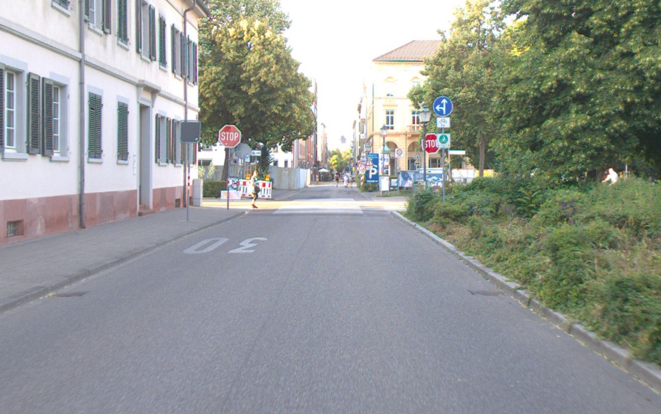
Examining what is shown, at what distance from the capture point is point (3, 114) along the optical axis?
16511 millimetres

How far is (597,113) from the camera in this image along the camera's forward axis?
78.9 ft

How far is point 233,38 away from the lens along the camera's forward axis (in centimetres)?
5321

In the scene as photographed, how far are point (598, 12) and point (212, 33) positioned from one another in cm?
3255

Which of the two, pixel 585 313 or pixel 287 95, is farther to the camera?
pixel 287 95

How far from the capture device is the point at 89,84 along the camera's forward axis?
73.0 ft

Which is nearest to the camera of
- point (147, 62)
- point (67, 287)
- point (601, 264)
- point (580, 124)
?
point (601, 264)

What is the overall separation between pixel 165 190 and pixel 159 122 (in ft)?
9.03

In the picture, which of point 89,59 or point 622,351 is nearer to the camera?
point 622,351

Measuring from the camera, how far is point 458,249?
1730cm

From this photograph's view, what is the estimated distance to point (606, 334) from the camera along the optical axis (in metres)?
7.95

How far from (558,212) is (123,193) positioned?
13.1m

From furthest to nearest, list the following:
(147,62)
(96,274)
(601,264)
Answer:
(147,62) > (96,274) > (601,264)

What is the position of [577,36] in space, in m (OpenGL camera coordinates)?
(7.13, 4.68, -24.19)

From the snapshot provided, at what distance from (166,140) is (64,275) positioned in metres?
19.1

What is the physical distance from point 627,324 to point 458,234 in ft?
42.3

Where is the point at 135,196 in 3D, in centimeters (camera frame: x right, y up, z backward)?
(-612, 32, -2711)

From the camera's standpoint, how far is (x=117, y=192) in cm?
2502

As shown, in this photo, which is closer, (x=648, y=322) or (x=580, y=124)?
(x=648, y=322)

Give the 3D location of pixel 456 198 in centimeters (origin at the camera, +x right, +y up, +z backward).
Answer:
(398, 25, -2674)

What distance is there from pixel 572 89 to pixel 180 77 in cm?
1685

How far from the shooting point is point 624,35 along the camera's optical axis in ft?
80.9

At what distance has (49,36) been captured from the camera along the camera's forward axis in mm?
19183
